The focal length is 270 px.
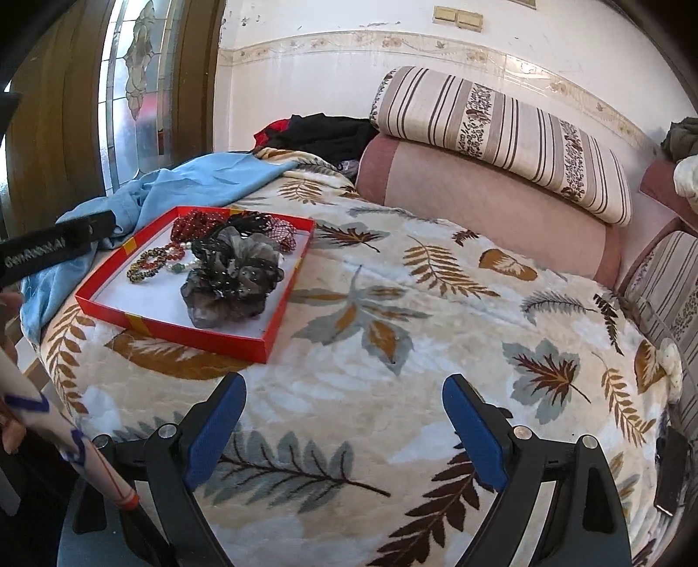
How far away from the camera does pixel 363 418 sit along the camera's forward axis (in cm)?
19.4

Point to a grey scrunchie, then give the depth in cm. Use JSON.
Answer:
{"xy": [235, 274], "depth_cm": 22.8}

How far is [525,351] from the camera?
0.276 m

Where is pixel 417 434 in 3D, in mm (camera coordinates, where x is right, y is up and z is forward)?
(58, -106, 188)

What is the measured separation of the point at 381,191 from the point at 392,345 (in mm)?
507

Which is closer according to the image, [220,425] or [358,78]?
[220,425]

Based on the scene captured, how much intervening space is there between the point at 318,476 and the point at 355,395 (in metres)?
0.077

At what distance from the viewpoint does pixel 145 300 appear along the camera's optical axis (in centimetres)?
24.6

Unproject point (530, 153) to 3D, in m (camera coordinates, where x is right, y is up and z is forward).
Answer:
(0.423, 0.337, 0.430)

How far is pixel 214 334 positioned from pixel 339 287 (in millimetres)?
169

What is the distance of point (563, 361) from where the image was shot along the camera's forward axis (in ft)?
0.878

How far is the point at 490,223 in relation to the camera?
561 millimetres

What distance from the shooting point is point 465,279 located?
1.263 ft

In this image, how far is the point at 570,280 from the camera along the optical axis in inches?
18.31

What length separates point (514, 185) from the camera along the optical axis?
1.662ft

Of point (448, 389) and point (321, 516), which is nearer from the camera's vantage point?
point (448, 389)

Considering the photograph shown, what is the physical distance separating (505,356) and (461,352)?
6.3 centimetres

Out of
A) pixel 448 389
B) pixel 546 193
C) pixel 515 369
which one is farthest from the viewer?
pixel 546 193
